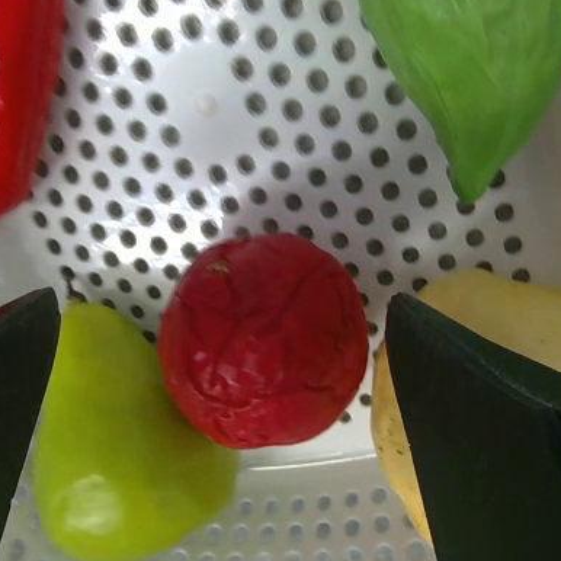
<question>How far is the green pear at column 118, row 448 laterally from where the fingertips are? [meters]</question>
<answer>Left: 0.031 m.</answer>
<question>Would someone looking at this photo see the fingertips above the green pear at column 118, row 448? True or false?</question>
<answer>True.</answer>
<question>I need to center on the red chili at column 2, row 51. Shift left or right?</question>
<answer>Left.</answer>
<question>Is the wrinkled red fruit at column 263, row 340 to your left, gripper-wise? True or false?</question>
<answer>False.</answer>
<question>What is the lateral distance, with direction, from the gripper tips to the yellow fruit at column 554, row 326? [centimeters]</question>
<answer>Right: 8.7 cm.</answer>
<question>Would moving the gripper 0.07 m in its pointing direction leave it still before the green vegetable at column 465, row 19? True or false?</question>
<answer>False.</answer>
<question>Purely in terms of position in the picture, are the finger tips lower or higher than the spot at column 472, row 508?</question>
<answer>Higher.</answer>
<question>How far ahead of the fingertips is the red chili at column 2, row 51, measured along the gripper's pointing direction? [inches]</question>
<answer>2.8 in.</answer>
